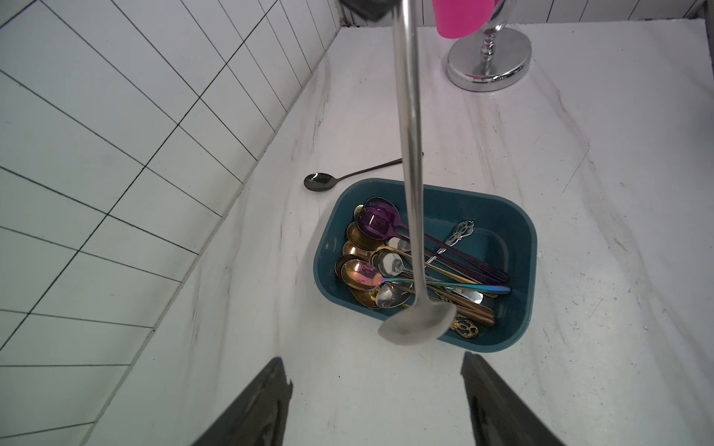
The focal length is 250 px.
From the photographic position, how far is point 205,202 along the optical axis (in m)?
0.448

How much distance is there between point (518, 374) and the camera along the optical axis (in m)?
0.272

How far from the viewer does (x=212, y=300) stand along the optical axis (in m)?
0.391

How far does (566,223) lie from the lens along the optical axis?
1.061 feet

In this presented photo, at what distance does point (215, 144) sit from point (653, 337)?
2.126 ft

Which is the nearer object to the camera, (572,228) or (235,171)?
(572,228)

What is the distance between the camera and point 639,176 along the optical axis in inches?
12.89

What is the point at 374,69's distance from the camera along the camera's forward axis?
0.531m

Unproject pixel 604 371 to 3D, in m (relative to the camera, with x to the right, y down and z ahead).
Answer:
(0.242, 0.143, 0.258)

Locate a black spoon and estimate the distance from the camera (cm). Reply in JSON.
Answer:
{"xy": [320, 181], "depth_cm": 42.3}

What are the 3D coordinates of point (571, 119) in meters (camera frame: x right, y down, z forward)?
(0.308, -0.149, 0.382)

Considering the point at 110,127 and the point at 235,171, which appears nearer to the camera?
the point at 110,127

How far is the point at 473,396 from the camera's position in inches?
3.28

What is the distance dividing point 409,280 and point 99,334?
437mm

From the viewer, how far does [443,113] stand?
0.440 meters

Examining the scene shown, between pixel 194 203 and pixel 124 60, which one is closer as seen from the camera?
pixel 124 60

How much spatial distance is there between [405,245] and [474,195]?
104 mm

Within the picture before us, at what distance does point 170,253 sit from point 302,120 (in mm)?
326
